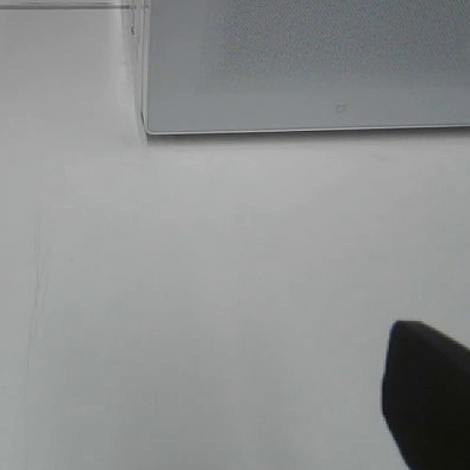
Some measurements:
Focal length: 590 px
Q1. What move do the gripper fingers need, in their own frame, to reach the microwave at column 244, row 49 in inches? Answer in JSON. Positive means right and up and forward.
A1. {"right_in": 3.1, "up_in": 1.4, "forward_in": 16.3}

